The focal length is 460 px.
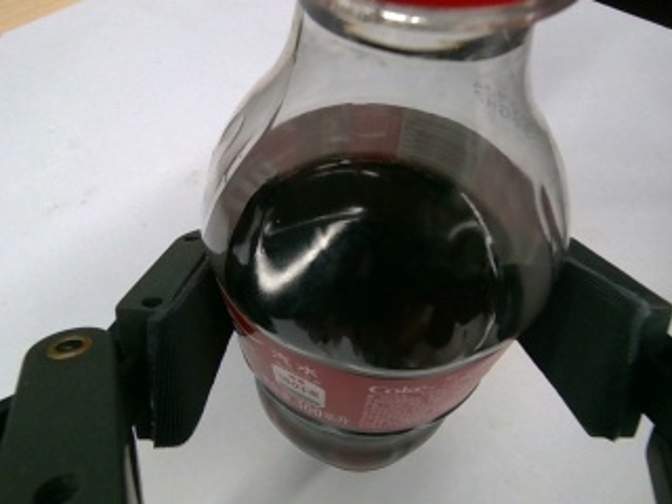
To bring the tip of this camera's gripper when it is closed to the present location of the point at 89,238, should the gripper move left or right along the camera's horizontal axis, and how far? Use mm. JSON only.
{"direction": "left", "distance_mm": 141}

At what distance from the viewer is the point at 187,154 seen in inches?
10.95

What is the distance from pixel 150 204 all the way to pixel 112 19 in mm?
195

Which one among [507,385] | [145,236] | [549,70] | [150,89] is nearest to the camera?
[507,385]

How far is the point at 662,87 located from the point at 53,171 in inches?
16.69

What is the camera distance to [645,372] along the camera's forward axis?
74 millimetres

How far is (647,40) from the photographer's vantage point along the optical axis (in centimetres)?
37.3

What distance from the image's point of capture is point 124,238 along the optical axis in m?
0.242

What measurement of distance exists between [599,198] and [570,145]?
4.5 centimetres

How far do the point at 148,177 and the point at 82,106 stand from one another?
8.2 cm

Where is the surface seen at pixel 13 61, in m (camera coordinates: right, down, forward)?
(-0.227, -0.134, 0.320)

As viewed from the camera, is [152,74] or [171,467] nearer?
[171,467]

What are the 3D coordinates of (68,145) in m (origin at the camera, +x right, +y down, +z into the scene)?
(-0.163, -0.065, 0.278)

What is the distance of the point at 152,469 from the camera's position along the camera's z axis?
18.2 cm

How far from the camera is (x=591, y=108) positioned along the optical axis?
0.321 metres

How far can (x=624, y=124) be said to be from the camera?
31.2cm

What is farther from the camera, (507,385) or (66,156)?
(66,156)

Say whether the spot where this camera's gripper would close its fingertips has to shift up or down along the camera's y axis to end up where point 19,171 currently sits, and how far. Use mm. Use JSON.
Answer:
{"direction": "up", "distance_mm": 55}

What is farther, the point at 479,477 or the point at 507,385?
the point at 507,385

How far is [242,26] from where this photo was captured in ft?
1.172

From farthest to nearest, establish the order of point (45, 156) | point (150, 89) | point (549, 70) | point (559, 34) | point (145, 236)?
point (559, 34) → point (549, 70) → point (150, 89) → point (45, 156) → point (145, 236)

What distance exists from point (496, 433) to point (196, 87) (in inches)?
10.99

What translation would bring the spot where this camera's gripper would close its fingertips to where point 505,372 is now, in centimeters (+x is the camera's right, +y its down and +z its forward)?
(6.8, 4.8, 9.7)

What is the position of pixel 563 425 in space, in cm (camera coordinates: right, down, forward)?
(10.0, 7.6, 19.8)

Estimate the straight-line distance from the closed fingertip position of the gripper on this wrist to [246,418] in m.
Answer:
0.114

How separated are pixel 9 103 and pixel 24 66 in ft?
0.133

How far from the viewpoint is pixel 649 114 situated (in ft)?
1.050
